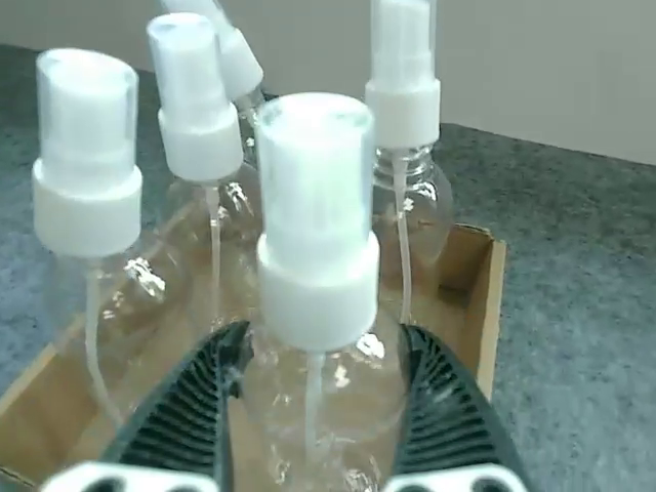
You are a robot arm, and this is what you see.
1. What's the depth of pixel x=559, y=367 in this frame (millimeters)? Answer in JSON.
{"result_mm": 208}
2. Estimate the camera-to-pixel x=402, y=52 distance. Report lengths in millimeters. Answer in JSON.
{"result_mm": 127}
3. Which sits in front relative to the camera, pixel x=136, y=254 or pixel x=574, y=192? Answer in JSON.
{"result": "pixel x=136, y=254"}
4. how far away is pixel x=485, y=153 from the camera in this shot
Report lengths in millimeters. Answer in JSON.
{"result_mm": 330}
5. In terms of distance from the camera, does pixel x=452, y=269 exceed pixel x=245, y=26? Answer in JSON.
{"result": false}
